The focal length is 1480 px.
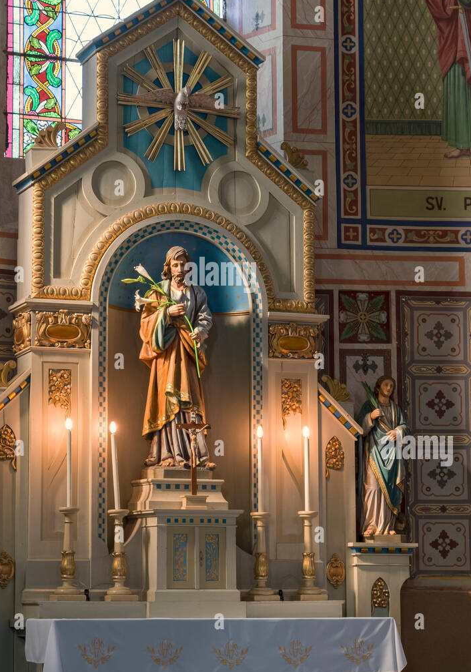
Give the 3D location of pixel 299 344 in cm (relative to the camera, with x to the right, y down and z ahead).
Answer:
(57, 8, 1321)

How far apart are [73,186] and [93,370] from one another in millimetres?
1615

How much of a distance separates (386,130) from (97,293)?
12.6ft

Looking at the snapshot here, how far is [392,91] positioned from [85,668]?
687 centimetres

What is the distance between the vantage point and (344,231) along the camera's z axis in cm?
1447

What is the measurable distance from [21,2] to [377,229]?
4135 millimetres

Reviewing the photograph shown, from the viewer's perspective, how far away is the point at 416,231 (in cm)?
1457

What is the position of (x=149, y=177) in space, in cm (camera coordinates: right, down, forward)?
(-76, -139, 1303)

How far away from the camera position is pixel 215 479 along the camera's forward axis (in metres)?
12.6

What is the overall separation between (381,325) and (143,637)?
466 cm

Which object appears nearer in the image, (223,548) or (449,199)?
(223,548)

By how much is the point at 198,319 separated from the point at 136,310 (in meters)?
0.62

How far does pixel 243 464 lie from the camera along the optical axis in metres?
13.0

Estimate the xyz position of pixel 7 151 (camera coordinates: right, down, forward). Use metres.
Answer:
(-2.17, -1.75, 14.03)

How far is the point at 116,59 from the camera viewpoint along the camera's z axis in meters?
13.0

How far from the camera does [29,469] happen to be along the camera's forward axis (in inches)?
479

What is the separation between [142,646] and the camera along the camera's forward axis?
35.6 ft

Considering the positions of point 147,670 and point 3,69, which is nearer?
point 147,670

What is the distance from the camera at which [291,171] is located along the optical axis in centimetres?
1348

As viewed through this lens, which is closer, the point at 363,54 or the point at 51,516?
the point at 51,516

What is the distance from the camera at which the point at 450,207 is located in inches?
576
